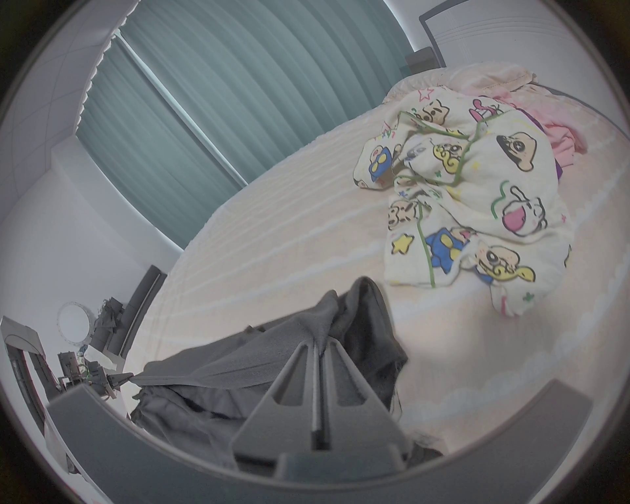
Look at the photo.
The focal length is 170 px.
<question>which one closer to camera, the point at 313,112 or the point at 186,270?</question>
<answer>The point at 186,270</answer>
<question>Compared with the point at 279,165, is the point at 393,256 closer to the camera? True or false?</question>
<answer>True</answer>
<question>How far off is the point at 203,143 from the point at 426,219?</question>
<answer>1768 millimetres</answer>
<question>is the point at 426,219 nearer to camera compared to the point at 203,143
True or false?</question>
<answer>True</answer>
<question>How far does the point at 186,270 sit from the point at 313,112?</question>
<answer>1343 millimetres</answer>
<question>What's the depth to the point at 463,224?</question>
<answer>117 millimetres</answer>
